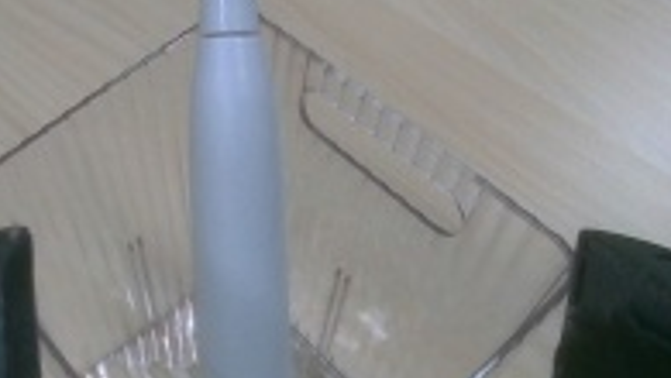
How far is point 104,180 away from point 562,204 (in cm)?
19.5

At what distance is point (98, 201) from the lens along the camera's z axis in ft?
0.657

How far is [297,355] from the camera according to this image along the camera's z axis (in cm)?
25.8

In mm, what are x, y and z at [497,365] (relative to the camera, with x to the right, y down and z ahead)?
(30, 33, 144)

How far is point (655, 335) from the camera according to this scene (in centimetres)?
8.6

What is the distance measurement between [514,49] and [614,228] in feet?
0.347

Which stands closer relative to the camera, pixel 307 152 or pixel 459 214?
pixel 459 214

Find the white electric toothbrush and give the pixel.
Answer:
(239,307)

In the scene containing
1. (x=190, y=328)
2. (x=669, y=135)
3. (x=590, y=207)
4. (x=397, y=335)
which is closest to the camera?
(x=397, y=335)

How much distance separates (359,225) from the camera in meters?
0.206

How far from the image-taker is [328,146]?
0.650ft

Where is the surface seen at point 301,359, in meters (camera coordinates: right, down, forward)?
(-0.012, 0.059, 0.258)

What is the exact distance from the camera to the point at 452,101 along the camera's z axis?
0.349 metres

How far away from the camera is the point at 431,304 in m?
0.199

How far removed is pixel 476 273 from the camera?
0.179 m

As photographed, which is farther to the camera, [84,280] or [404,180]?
[84,280]

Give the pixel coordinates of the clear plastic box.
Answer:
[104,152]

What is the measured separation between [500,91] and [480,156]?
0.042 m

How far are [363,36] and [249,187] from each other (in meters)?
0.207
